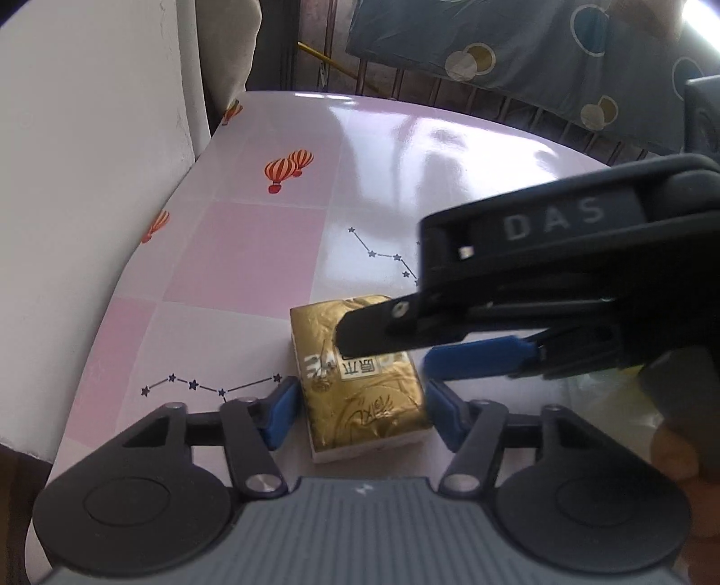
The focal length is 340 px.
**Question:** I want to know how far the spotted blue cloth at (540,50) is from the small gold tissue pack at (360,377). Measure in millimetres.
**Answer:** 1357

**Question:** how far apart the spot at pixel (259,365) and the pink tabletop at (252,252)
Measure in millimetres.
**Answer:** 81

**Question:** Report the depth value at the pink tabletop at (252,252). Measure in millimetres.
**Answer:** 210

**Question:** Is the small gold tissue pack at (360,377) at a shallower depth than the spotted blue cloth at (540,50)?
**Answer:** Yes.

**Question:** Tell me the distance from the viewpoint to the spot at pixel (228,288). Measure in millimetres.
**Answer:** 192

